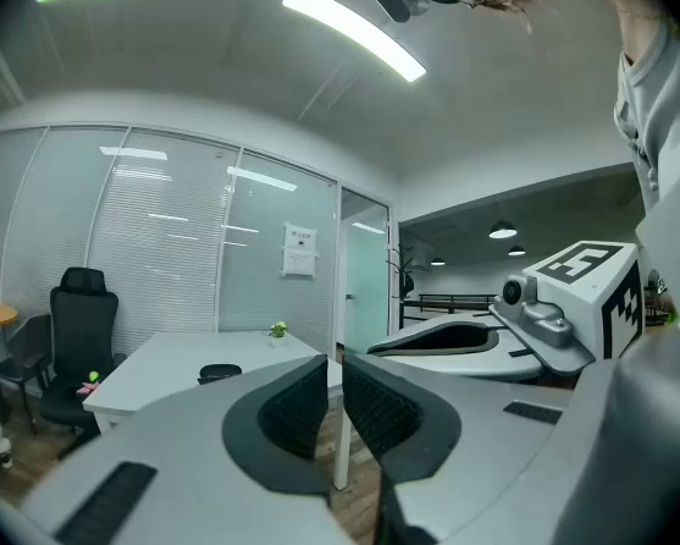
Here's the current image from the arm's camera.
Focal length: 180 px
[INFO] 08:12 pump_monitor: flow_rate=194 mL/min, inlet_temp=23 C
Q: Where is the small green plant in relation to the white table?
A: The small green plant is on top of the white table, near its far edge.
Q: I want to know how far the spot at (x=366, y=204) is from the camera. [m] No need to be exact.
A: 2.3 m.
Q: How much distance separates the camera from the table at (x=172, y=363), in m? No need to be exact.
A: 0.6 m.
Q: Estimate the camera's range to the point at (x=219, y=372). [m] No need to be exact.
A: 0.6 m.
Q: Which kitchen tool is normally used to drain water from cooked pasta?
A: A colander
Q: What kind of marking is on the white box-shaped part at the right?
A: Black-and-white square fiducial-style markers
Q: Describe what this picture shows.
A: A wide-angle view of an office with glass partitions, a desk and a black chair, seen past the jaws of a gripper, with another gripper-like device at the right.
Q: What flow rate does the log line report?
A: 194 mL/min
